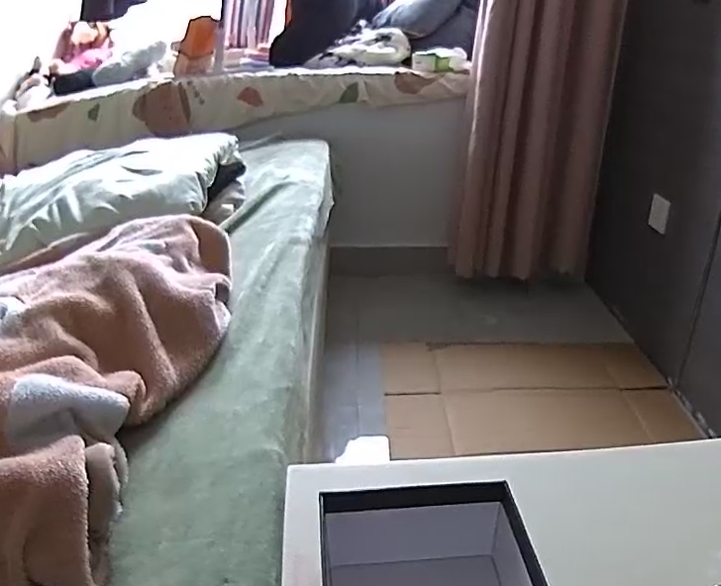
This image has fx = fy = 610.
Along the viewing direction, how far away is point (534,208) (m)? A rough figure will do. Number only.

1.68

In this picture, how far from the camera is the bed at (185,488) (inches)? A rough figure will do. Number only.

16

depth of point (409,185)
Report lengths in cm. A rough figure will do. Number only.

182

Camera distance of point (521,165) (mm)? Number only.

1644

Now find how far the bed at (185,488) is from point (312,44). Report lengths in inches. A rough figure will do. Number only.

69

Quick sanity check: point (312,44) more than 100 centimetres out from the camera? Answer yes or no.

Yes.

